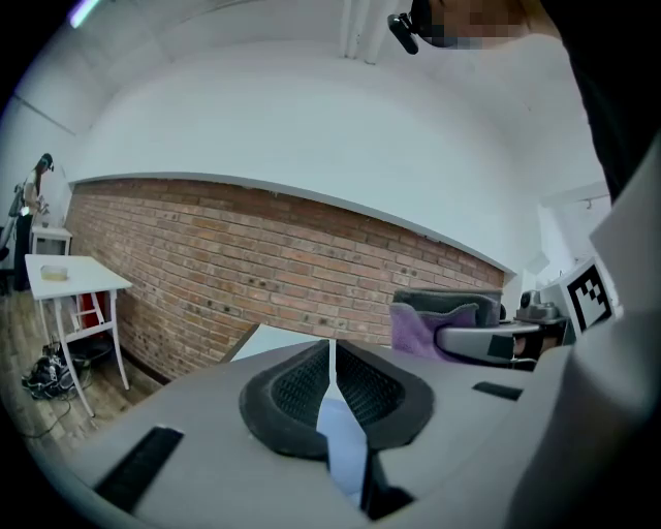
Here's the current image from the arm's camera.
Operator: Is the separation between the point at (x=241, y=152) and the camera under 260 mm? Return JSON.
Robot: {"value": false}
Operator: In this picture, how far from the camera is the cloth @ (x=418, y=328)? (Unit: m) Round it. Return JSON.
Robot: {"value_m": 0.15}
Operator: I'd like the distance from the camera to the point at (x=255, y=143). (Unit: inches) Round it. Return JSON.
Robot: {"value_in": 23}
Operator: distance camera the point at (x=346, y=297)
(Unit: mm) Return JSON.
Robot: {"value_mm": 783}
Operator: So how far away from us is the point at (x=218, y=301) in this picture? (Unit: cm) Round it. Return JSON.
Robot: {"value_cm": 69}
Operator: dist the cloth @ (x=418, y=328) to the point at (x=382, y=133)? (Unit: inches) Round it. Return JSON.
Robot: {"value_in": 37}
